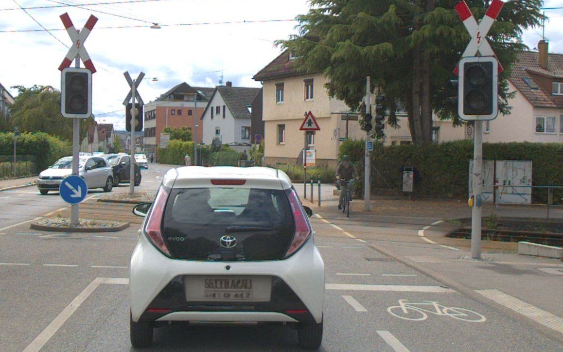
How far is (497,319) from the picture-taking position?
8180 millimetres

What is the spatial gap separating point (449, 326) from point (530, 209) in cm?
1846

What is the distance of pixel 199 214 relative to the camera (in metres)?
6.24

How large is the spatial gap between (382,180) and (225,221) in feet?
71.0

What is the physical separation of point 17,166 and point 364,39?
2622 centimetres

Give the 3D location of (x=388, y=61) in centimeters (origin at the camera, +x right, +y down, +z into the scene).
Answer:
(381, -393, 2830)

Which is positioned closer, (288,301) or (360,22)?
(288,301)

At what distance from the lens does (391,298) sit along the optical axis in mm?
9234

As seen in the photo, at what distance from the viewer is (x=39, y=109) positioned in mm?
69151

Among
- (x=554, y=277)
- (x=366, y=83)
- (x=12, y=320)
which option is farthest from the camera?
(x=366, y=83)

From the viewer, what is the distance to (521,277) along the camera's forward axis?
1121 cm

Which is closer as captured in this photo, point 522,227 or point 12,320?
point 12,320

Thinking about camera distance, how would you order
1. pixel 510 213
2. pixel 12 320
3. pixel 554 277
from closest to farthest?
pixel 12 320 → pixel 554 277 → pixel 510 213

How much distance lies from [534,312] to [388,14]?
16716mm

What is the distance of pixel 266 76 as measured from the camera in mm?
56340

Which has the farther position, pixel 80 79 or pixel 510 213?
pixel 510 213

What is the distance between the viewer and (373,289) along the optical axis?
996 centimetres

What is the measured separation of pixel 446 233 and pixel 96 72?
9080mm

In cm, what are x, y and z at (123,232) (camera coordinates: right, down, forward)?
(-338, 116, 1663)

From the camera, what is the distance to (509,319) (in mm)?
8185

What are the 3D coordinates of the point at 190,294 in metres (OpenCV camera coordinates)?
(-0.70, 0.86, 6.00)

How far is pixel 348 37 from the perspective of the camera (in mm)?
25989

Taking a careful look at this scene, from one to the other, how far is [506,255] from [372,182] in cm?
1426
